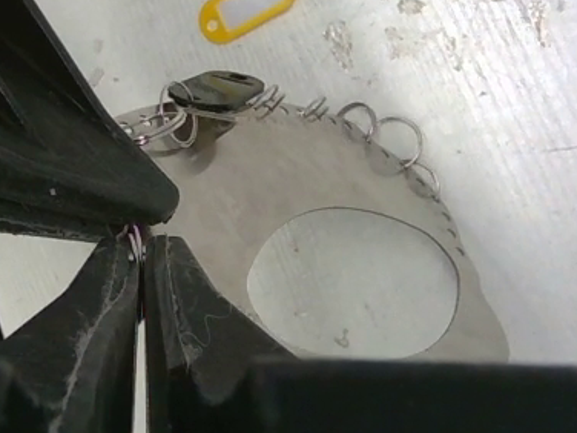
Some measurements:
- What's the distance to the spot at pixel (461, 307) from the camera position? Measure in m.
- Somewhere near 0.297 m.
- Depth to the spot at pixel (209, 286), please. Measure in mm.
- Roughly 107 mm.
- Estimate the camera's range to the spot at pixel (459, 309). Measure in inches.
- Approximately 11.7 in.
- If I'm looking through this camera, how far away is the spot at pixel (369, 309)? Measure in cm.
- It's about 30.5 cm away.
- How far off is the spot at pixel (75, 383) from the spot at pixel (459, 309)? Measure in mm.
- About 249 mm, straight-line.
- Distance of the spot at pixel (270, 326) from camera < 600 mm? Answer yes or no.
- yes
